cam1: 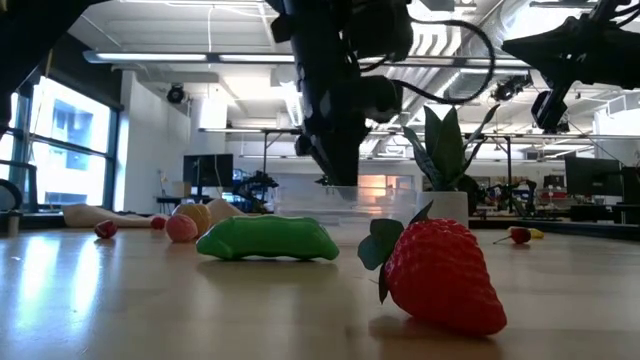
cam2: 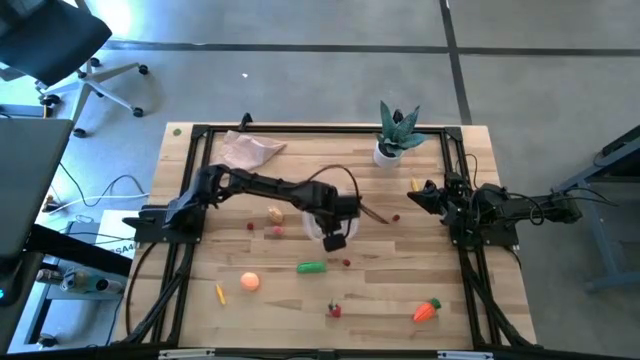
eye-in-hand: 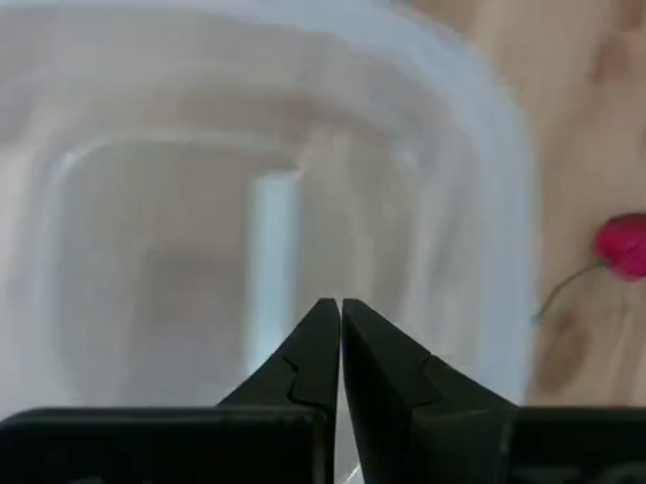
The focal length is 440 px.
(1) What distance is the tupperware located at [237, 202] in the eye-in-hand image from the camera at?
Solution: 14.5 cm
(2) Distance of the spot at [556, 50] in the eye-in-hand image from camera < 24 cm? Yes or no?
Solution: Yes
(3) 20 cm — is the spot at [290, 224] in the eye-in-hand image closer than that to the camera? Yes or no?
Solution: Yes
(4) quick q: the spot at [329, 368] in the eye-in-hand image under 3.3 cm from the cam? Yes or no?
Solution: No
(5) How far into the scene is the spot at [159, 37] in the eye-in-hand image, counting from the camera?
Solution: 13.7 cm
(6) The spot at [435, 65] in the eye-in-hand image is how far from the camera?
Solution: 14.5 cm
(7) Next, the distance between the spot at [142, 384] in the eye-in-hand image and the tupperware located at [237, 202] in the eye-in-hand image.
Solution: 7.2 cm
